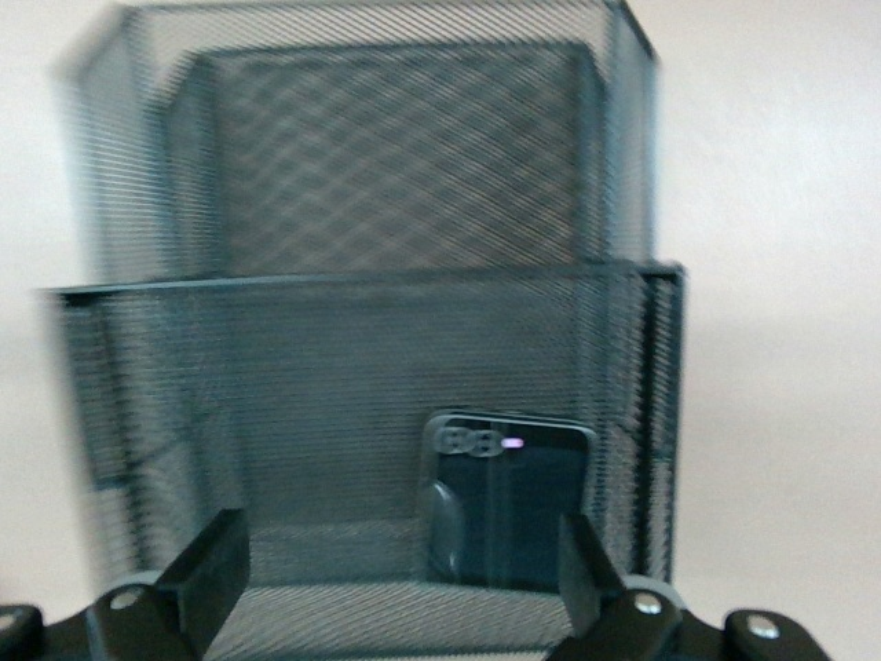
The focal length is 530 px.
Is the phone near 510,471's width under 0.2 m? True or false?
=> True.
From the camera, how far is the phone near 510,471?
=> The phone near 510,471 sits about 23.1 cm away.
